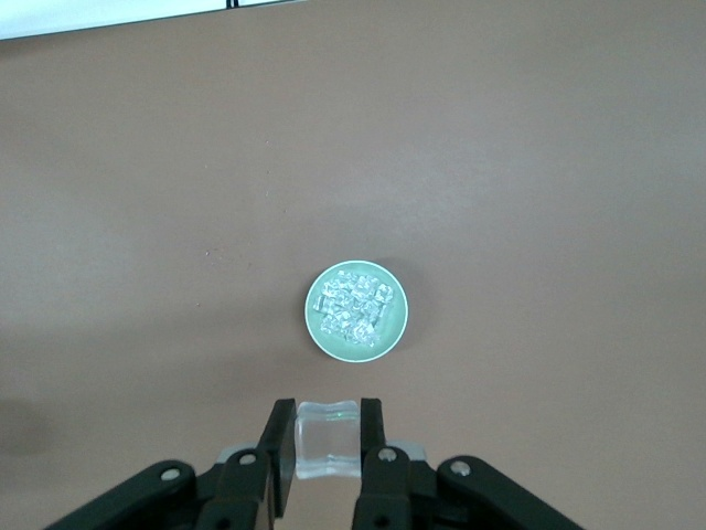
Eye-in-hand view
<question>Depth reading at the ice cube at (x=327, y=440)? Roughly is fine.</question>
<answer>16 centimetres</answer>
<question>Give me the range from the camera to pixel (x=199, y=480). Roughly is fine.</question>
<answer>11 centimetres</answer>
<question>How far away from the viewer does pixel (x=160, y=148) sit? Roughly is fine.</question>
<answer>60 centimetres</answer>
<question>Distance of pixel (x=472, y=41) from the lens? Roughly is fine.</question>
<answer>59 centimetres</answer>
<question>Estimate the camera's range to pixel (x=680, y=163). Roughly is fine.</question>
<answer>60 centimetres</answer>
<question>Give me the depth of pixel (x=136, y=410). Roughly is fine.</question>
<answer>62 centimetres</answer>
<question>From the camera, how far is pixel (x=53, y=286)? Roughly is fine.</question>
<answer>61 centimetres</answer>
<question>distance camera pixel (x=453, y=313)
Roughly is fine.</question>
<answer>61 centimetres</answer>
